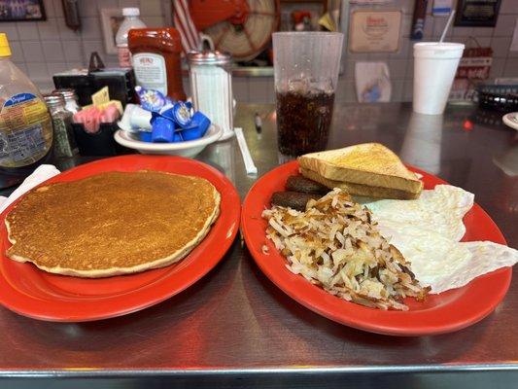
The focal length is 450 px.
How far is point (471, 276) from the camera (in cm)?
37.5
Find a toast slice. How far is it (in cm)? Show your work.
Position in the image: (363, 167)
Edges: (299, 157), (422, 183)
Size in pixels = √((422 − 299)² + (183 − 157)²) = 126 px
Real size ≈ 13.9 cm
Depth = focal length × real size ÷ size in pixels = 450 × 13.9 ÷ 126 = 49.6 cm
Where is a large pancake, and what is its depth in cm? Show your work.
Position in the image: (113, 222)
Edges: (10, 237), (218, 208)
Size in pixels = √((218 − 10)² + (237 − 208)²) = 210 px
Real size ≈ 20.6 cm
Depth = focal length × real size ÷ size in pixels = 450 × 20.6 ÷ 210 = 44.1 cm
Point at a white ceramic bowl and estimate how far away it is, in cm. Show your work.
Position in the image: (169, 147)
Edges: (117, 142), (219, 138)
Size in pixels = √((219 − 117)² + (142 − 138)²) = 102 px
Real size ≈ 13.2 cm
Depth = focal length × real size ÷ size in pixels = 450 × 13.2 ÷ 102 = 58.2 cm
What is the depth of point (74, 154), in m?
0.638
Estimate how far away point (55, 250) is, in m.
0.410
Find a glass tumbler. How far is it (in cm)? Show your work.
Position in the image: (305, 88)
Edges: (299, 155), (309, 32)
Size in pixels = √((309 − 299)² + (155 − 32)²) = 123 px
Real size ≈ 16.6 cm
Depth = focal length × real size ÷ size in pixels = 450 × 16.6 ÷ 123 = 60.7 cm
